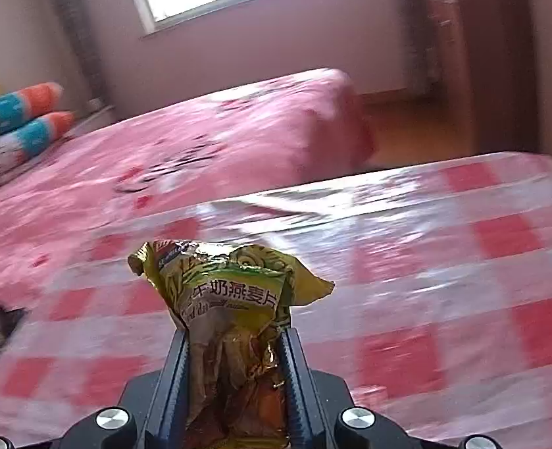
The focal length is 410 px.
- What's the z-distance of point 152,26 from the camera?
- I'd estimate 262.0 centimetres.
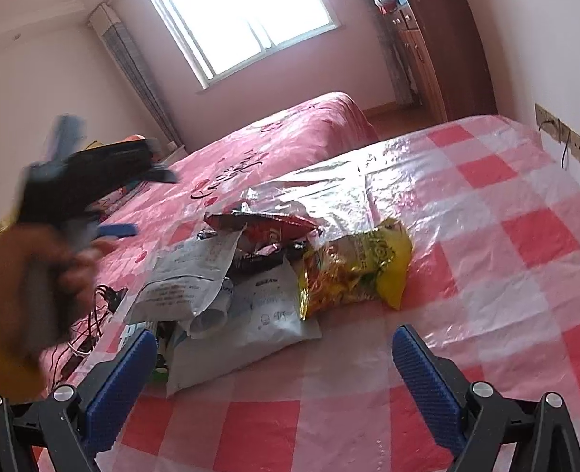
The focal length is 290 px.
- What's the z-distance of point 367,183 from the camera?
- I'd estimate 34.2 centimetres.
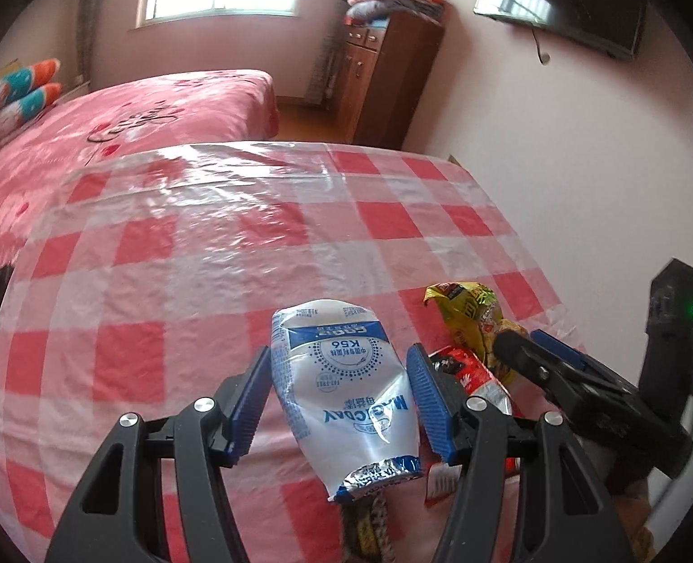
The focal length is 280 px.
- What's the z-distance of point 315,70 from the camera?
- I'd estimate 183.0 centimetres.
